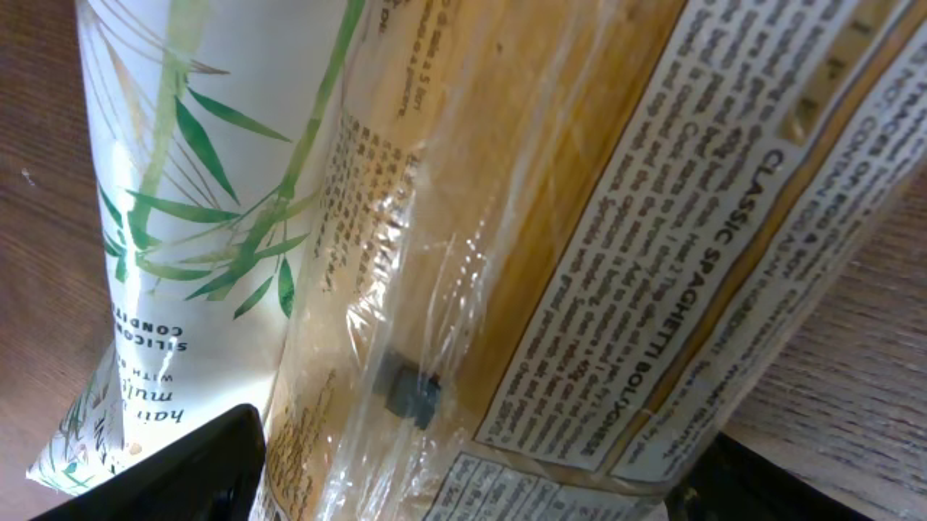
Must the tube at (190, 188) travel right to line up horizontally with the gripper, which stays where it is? Yes
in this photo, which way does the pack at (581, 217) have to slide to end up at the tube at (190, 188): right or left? Left
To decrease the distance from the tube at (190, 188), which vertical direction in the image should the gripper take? Up
